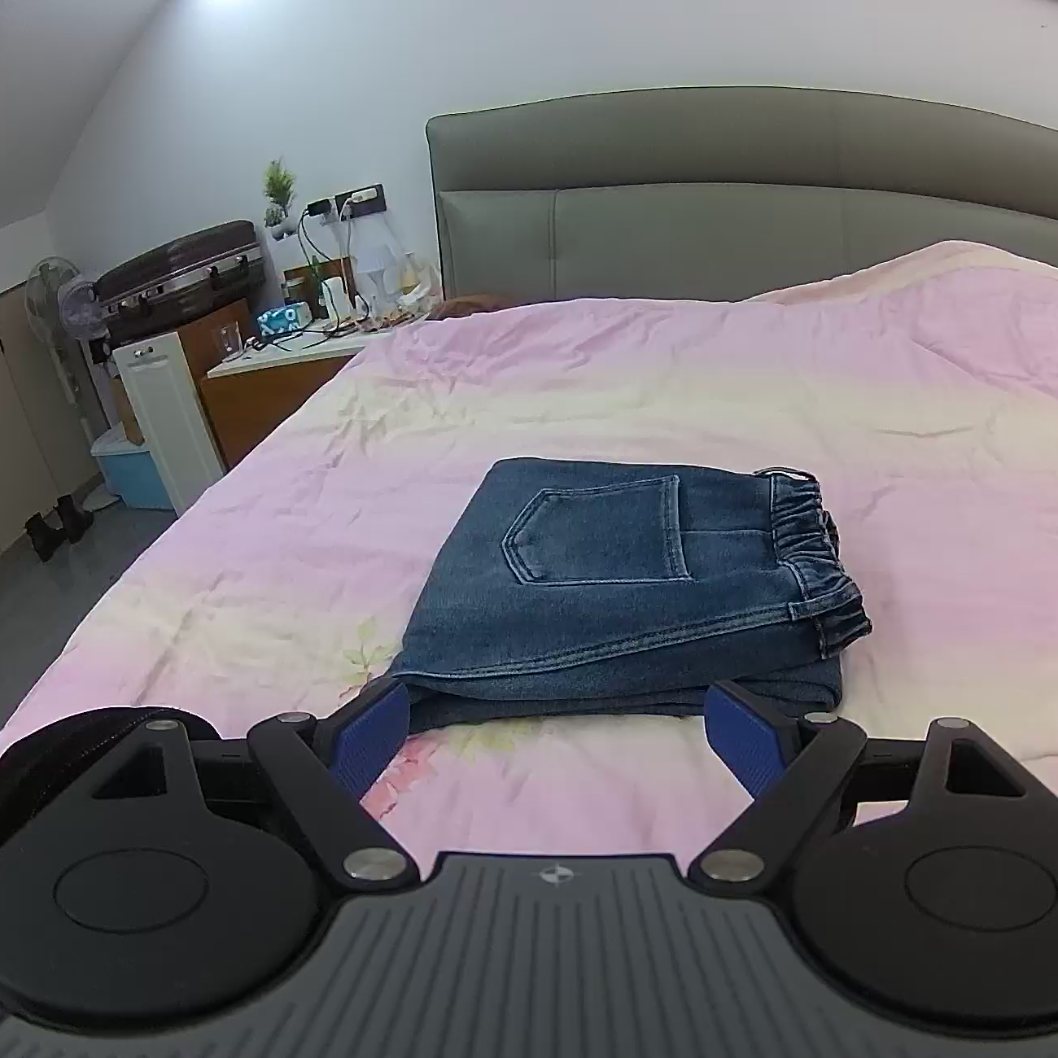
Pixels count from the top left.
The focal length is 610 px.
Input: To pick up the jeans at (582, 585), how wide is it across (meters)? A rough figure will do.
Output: 0.30 meters or so.
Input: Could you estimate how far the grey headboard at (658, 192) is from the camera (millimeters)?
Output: 1199 millimeters.
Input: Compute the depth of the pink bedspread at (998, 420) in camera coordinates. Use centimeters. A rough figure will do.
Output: Approximately 65 centimeters.
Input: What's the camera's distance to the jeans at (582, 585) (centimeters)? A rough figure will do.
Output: Close to 41 centimeters.
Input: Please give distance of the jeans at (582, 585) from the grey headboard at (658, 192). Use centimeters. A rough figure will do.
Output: I get 117 centimeters.
